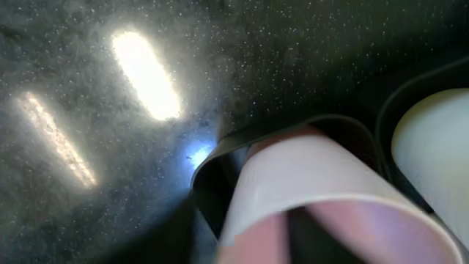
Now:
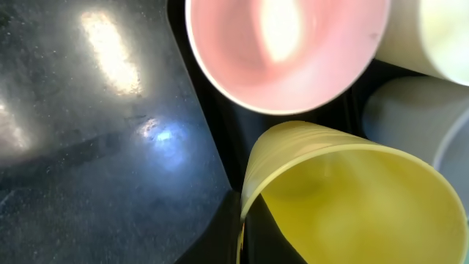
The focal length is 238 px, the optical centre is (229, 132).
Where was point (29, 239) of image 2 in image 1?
out of view
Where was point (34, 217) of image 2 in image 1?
out of view
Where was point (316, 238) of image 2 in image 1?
out of view
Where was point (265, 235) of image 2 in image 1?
on the gripper
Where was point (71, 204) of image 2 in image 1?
out of view
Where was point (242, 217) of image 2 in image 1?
on the gripper
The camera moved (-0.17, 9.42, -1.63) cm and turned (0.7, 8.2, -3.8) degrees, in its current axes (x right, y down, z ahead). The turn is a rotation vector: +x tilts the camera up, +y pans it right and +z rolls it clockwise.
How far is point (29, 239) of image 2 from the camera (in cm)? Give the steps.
In image 1: out of view, so can't triangulate
Estimated depth ≈ 21.1 cm
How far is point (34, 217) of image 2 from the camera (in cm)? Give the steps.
In image 1: out of view, so can't triangulate
Estimated depth ≈ 20.5 cm
